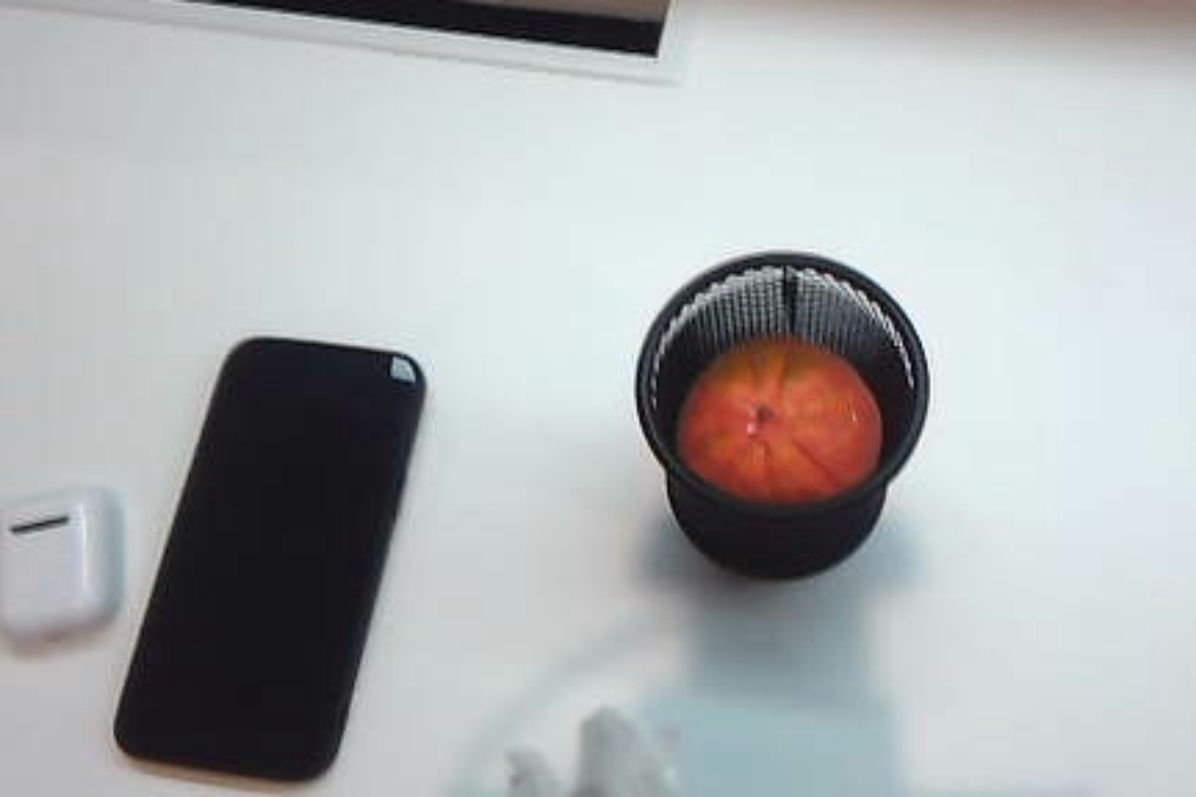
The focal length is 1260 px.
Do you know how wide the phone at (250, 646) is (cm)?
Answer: 8.4 centimeters.
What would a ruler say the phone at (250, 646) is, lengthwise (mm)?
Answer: 163 millimeters.
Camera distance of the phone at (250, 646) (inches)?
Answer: 18.1 inches.
